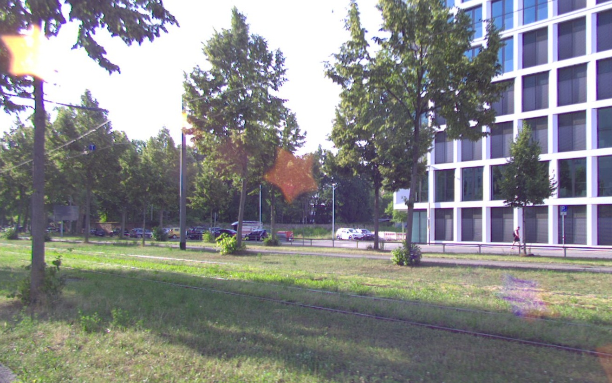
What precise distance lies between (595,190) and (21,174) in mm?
46825

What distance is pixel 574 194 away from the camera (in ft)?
108

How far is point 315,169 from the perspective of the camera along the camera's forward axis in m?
37.2

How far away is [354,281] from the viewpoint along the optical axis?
11.8m

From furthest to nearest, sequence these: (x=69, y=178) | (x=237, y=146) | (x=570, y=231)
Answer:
(x=69, y=178)
(x=570, y=231)
(x=237, y=146)

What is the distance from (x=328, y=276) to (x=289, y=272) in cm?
179

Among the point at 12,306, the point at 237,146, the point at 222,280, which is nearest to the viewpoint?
the point at 12,306

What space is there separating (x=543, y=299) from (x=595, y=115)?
29715mm

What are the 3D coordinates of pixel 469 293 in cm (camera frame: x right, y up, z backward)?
(342, -207, -931)

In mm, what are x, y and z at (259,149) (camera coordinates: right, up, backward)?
(-1972, 1768, -20542)

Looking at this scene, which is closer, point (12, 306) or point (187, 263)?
point (12, 306)

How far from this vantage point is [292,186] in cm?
3641

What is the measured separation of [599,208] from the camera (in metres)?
31.6

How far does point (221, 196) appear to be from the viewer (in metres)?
45.0

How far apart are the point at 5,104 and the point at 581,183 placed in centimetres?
3438

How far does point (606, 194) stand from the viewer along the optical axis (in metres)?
31.4

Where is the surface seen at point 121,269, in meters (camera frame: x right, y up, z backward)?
(-6.21, -2.60, -16.24)

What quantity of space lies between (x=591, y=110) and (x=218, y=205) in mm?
31712

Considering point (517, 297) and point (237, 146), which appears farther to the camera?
point (237, 146)

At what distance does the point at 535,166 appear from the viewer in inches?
900

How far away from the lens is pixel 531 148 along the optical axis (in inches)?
920

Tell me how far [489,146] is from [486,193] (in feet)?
12.5

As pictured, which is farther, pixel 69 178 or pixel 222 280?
pixel 69 178
